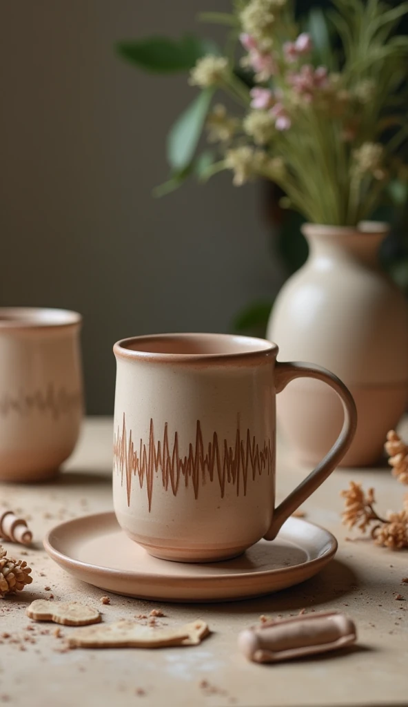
Tell me how long the ceramic saucer at column 185, row 580 is, end to end. Roughly is fine.
Answer:
Around 0.14 m, longest side.
When you look at this photo, can you tell me which of the two, the ceramic saucer at column 185, row 580 or the dried flower sprig at column 358, row 507, is positioned farther away from the camera that took it?
Answer:
The dried flower sprig, I'd say.
Distance of the dried flower sprig at column 358, row 507 relative to the ceramic mug at column 206, row 442? Roughly is fine.
Answer:
Approximately 0.14 m.
